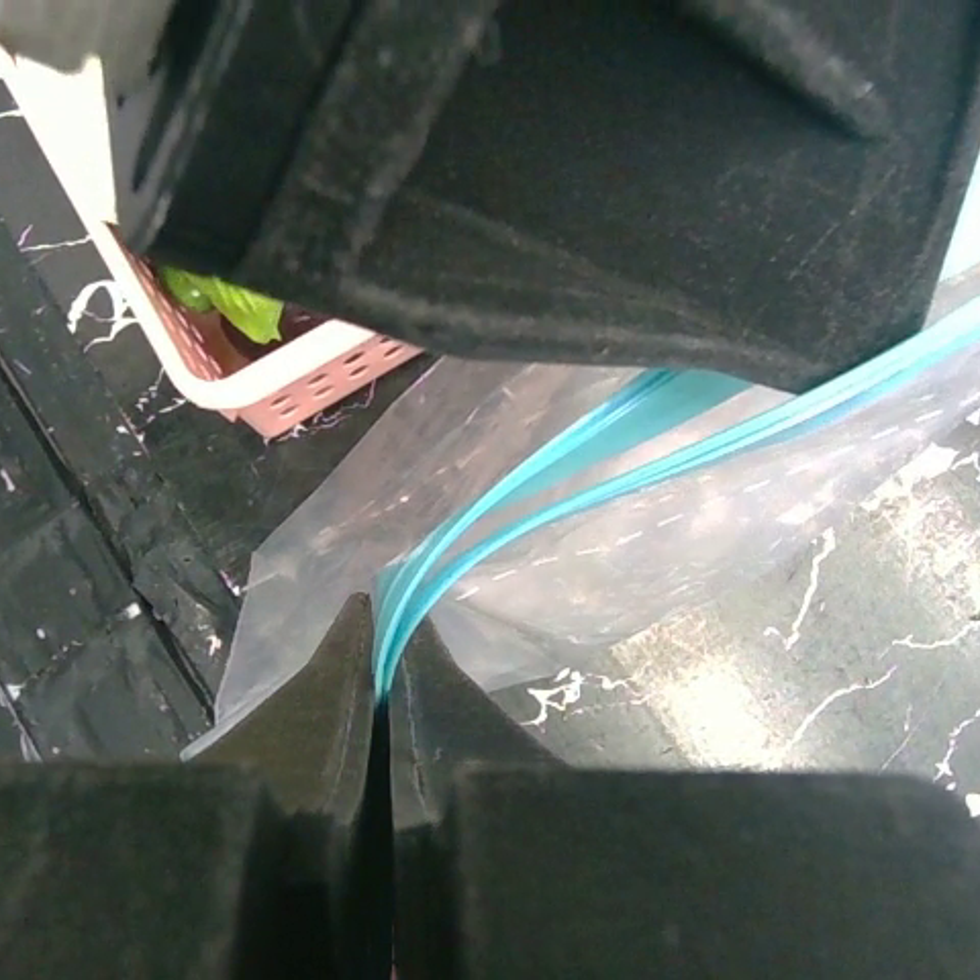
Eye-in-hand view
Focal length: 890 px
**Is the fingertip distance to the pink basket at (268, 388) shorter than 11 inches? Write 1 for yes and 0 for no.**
1

